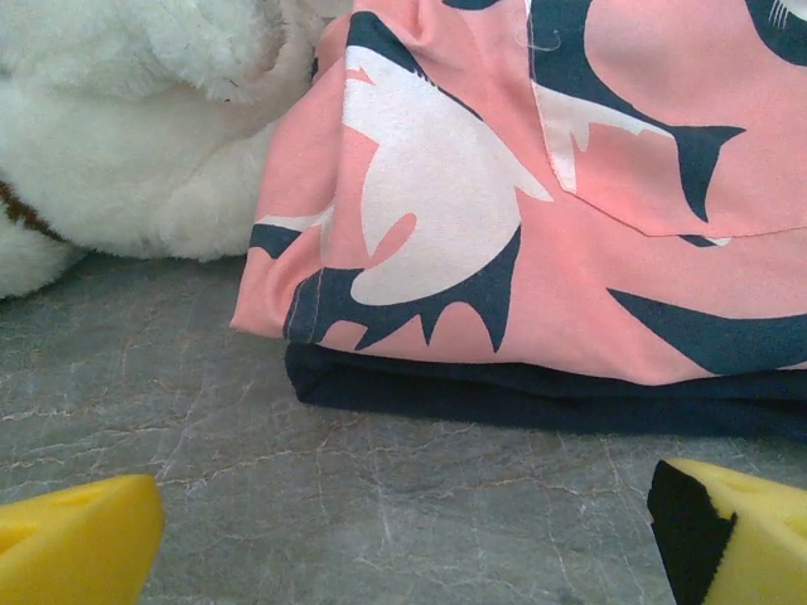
Is the pink garment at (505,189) to the gripper's left or to its right? From what I can see, right.
What is the depth value of the pink garment, in cm? Approximately 14.9cm.
up/down in my cam frame to face the pink garment In the picture, up.
